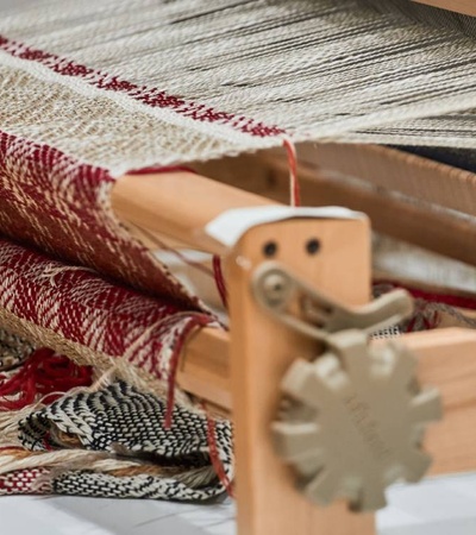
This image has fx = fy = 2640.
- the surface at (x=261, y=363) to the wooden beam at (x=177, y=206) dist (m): 0.083
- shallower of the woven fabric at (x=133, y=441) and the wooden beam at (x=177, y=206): wooden beam
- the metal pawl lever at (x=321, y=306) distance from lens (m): 1.106
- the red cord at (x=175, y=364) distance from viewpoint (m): 1.178
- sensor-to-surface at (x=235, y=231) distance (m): 1.096
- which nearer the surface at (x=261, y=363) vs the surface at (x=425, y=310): surface at (x=261, y=363)
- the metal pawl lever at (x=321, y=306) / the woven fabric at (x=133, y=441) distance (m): 0.291
